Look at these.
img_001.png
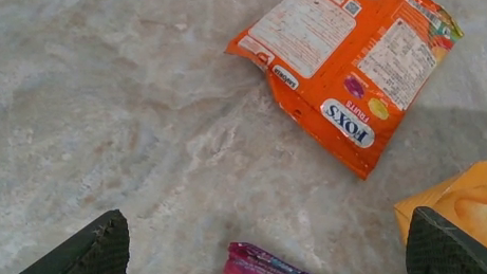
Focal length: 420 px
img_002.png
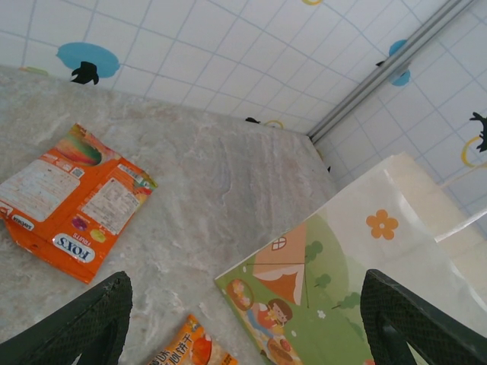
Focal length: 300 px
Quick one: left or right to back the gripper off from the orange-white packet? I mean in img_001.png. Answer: left
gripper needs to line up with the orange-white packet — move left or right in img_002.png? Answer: left
